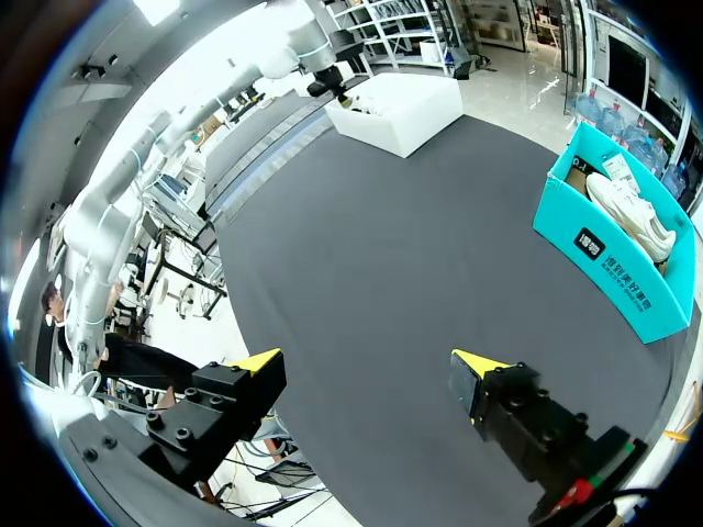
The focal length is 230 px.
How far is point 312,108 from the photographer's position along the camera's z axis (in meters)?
1.111

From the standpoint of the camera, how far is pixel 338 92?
0.587m

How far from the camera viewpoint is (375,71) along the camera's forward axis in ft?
8.163

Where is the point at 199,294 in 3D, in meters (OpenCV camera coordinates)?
(-1.911, 0.280, 2.101)

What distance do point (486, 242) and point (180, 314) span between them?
303.4 centimetres

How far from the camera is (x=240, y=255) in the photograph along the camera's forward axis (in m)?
0.709

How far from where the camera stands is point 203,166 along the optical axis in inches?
126.31

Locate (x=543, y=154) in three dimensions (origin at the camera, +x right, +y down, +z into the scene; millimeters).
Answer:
(486, -322, 441)

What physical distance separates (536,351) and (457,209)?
0.339 m

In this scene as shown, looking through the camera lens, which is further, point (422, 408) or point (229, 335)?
point (229, 335)

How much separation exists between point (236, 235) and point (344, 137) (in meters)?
0.554

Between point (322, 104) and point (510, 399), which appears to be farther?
point (322, 104)

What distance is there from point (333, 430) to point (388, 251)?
394 millimetres

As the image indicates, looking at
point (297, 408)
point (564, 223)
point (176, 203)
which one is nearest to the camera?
point (564, 223)

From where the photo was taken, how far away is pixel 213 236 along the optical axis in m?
1.662

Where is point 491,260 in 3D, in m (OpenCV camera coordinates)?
(0.239, -0.018, 0.401)

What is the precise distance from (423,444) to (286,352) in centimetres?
35.2

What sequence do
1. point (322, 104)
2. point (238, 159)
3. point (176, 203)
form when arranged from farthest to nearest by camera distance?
point (176, 203) → point (238, 159) → point (322, 104)

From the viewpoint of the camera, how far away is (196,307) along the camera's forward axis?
204.6 centimetres

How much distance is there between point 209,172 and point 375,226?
5.653 ft

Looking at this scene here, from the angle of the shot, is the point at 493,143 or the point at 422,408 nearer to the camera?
the point at 422,408

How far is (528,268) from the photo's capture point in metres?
0.365

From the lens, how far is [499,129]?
0.528m
